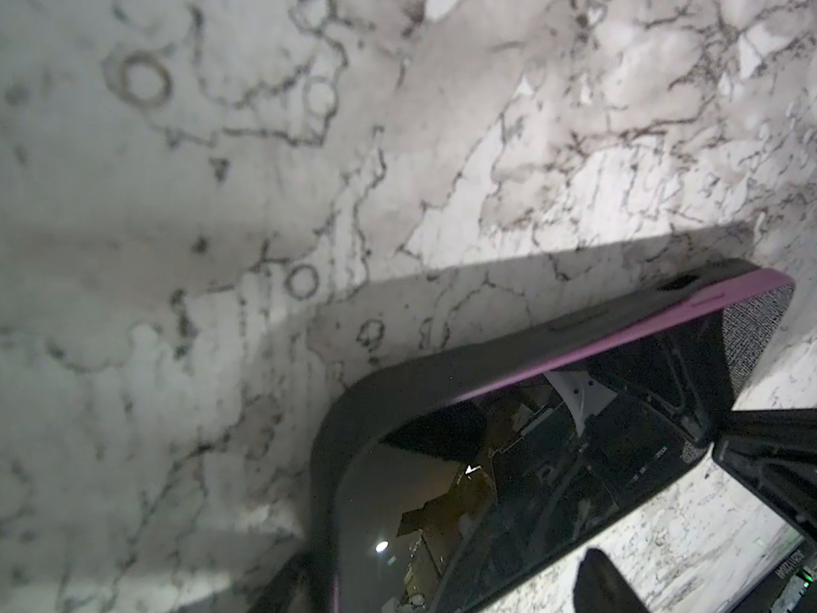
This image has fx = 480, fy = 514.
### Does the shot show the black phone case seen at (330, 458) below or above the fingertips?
above

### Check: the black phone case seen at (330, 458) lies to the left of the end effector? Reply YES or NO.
YES

